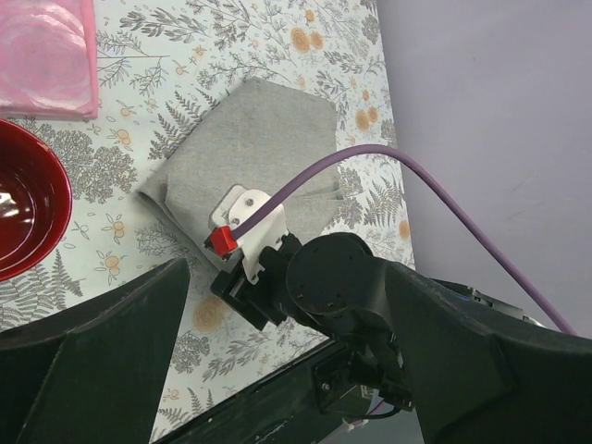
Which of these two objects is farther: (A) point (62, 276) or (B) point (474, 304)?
(A) point (62, 276)

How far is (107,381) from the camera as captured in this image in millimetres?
84

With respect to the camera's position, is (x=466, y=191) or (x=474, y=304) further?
(x=466, y=191)

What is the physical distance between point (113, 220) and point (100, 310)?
0.31 metres

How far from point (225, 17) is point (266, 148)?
17.8cm

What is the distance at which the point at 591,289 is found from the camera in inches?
23.05

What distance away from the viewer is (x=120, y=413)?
91 mm

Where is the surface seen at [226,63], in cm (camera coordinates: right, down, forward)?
(-8.1, -21.0, 46.9)

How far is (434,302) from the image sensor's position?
98 mm

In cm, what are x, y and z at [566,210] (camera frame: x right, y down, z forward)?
(45.9, -2.5, 59.2)

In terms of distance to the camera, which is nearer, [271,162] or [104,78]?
[104,78]

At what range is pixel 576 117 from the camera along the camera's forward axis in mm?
564

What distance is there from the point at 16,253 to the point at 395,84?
2.392 feet

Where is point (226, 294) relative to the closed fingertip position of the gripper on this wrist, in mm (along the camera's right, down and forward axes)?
(-54, 43, 169)

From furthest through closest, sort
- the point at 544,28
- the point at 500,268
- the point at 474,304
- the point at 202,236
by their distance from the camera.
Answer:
the point at 500,268 → the point at 544,28 → the point at 202,236 → the point at 474,304

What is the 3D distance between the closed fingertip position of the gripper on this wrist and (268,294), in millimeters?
190

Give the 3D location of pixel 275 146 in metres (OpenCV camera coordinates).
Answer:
(-0.019, -0.112, 0.517)

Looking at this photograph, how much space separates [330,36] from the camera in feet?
2.02

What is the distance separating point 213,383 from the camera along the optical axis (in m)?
0.43

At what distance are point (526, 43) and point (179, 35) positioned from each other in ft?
1.83

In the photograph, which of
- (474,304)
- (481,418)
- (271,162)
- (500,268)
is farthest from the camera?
(500,268)

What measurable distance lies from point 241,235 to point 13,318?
0.21 meters

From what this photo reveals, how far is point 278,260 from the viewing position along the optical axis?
0.31 metres

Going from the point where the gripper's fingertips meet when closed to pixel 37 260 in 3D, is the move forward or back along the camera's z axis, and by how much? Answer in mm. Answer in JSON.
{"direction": "forward", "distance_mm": 79}

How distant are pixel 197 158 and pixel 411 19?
569 millimetres

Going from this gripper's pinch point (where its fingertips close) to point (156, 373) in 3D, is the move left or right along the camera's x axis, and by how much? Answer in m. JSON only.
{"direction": "left", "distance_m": 0.041}

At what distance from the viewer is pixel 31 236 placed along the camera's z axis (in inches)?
12.04
